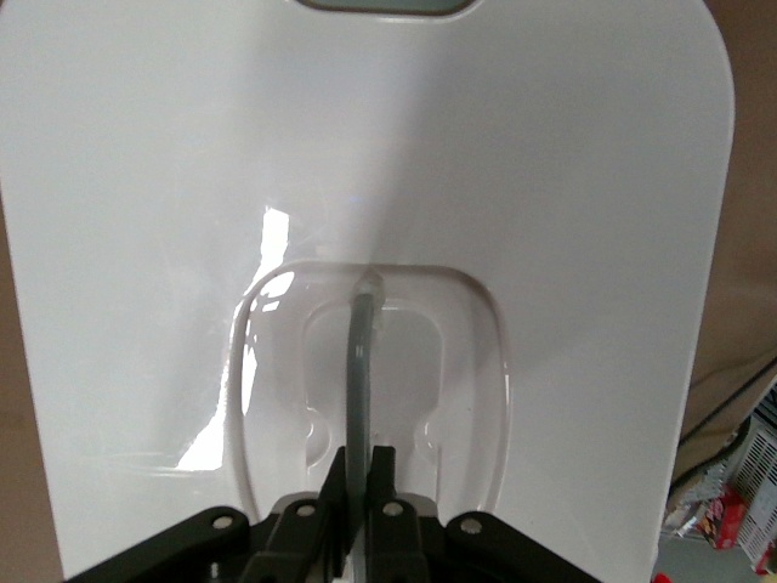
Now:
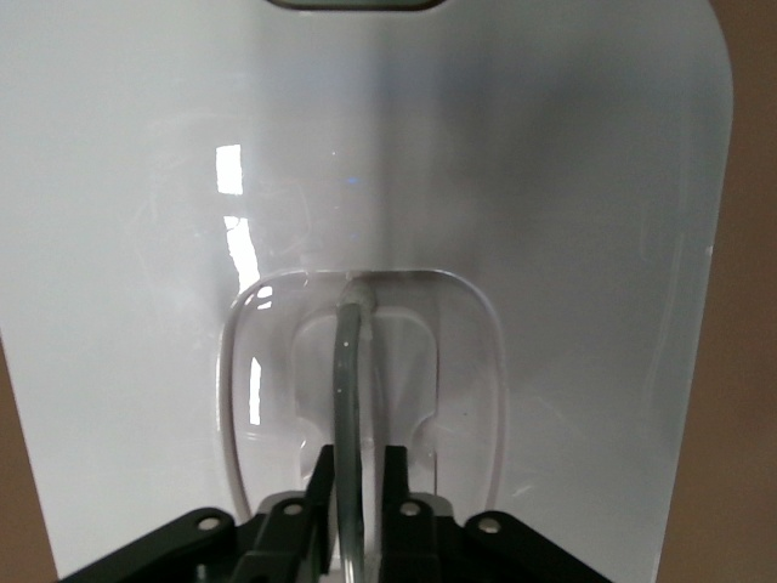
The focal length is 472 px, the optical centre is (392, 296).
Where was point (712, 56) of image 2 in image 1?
out of view
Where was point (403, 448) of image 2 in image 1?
on the gripper
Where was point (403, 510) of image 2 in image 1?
on the gripper
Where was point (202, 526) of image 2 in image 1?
on the gripper
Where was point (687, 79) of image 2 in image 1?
out of view
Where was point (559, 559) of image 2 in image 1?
on the gripper
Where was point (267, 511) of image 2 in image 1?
on the gripper
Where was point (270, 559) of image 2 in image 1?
on the gripper
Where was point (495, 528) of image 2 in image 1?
on the gripper
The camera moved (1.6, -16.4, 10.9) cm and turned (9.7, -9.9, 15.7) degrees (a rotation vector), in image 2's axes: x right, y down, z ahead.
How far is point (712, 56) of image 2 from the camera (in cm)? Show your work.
Match in image 1: out of view, so can't triangulate
Depth by eye ≈ 14.2 cm
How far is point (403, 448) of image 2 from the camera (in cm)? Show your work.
Match in image 1: it moves with the camera, so can't triangulate
Depth by eye ≈ 15.6 cm
